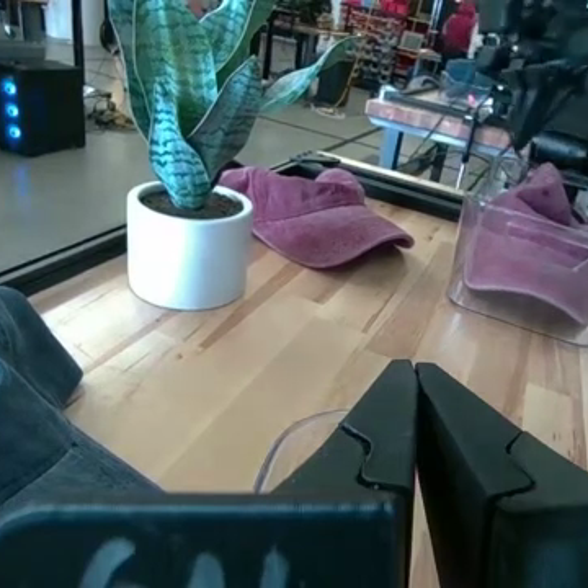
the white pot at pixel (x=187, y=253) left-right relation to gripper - Left
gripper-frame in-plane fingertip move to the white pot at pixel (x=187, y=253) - 15.2 centimeters to the left, 4.8 centimeters down
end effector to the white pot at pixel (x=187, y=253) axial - 28.7 centimeters
